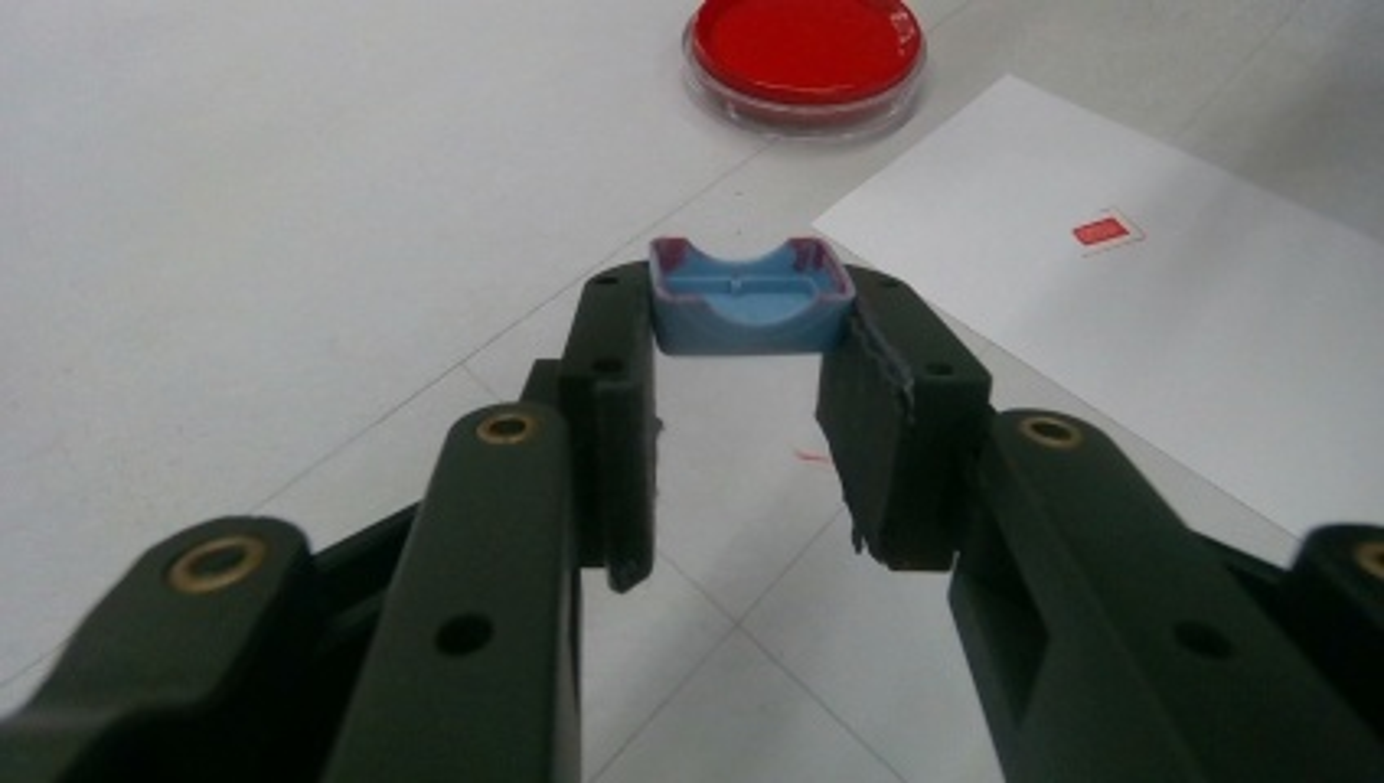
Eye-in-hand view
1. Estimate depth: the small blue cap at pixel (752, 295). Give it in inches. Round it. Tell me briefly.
From the viewpoint of this photo, the small blue cap at pixel (752, 295) is 3in away.
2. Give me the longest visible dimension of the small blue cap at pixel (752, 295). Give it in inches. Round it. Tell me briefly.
Physically, the small blue cap at pixel (752, 295) is about 1in in length.
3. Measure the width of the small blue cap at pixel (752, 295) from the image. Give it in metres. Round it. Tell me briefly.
The estimated width of the small blue cap at pixel (752, 295) is 0.01m.
